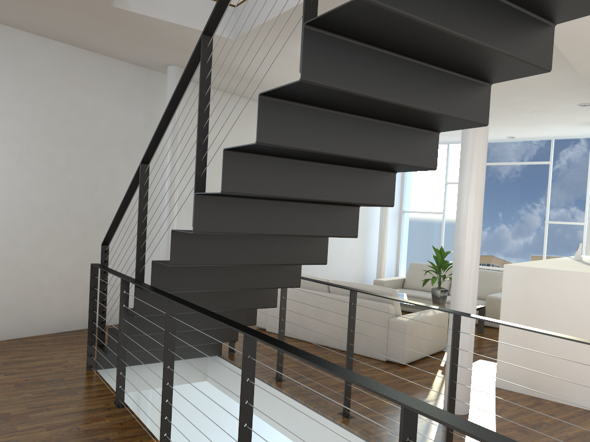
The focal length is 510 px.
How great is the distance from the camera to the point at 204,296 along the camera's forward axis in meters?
2.99

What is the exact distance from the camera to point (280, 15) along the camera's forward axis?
3.36 meters

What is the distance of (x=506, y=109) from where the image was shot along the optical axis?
5655 mm

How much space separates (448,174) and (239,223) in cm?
673

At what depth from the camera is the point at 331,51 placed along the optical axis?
1578mm

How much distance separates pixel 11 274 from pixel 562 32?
414cm

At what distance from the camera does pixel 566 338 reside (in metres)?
1.83

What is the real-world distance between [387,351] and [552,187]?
4798mm

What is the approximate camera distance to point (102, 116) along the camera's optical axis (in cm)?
449

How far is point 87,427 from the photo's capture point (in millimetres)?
2501

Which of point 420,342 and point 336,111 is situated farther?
point 420,342

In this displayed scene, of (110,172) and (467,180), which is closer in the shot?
(467,180)

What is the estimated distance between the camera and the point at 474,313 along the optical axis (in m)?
2.94

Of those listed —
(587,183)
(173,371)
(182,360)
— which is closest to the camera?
(173,371)

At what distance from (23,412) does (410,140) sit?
2.35 m

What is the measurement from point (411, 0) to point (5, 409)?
8.88 feet

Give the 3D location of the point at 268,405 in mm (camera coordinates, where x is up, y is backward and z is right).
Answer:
(-1119, -3338, -175)

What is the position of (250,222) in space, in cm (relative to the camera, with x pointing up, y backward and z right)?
(5, -230, -20)

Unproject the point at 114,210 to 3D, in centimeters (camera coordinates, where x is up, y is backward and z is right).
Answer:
(21, -464, -164)

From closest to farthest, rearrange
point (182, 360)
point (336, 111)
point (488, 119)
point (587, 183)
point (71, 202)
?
point (336, 111), point (488, 119), point (182, 360), point (71, 202), point (587, 183)

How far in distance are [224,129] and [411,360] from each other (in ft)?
10.4

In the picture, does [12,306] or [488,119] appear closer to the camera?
[488,119]

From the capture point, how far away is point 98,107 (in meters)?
4.45
